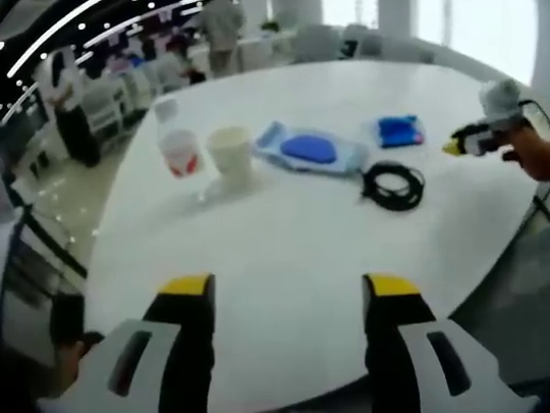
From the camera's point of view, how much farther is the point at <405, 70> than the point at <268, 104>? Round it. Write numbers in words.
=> thirteen inches
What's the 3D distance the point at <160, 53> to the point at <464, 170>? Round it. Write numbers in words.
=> one hundred twenty-five inches
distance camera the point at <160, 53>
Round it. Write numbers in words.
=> seventy-nine inches
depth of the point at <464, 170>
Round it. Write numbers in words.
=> thirteen inches
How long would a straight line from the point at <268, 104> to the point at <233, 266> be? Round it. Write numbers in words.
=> twenty inches
